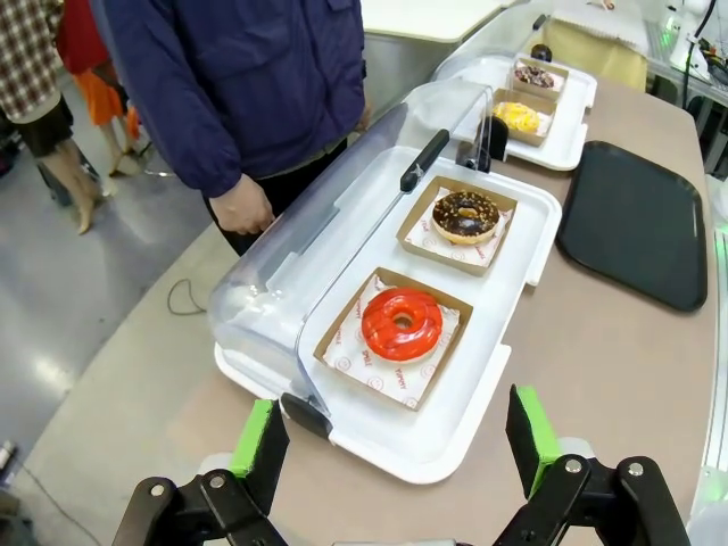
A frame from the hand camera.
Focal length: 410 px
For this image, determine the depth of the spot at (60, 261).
about 1943 mm
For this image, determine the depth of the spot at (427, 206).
about 593 mm
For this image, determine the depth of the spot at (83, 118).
about 3014 mm
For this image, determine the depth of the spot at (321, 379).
about 453 mm
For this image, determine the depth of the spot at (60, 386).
about 1453 mm
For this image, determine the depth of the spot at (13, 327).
about 1682 mm
